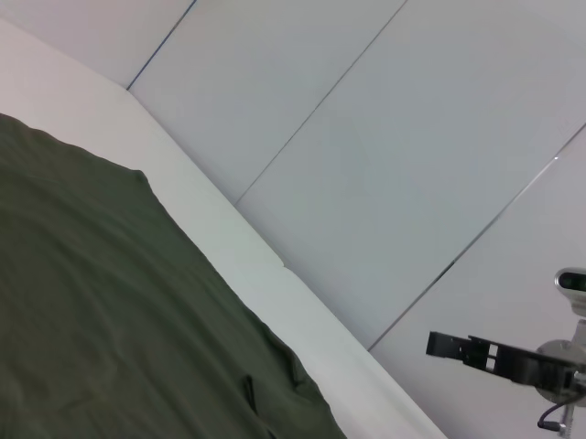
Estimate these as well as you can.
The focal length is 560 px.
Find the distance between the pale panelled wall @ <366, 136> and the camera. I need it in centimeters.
~97.8 cm.
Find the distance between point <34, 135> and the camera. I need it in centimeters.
~63.4 cm.
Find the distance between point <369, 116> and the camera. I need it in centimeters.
~98.0 cm.
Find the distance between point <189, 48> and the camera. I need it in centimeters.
~115.7 cm.
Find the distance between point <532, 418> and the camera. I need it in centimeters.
~81.7 cm.
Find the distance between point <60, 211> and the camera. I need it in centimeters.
~52.5 cm.
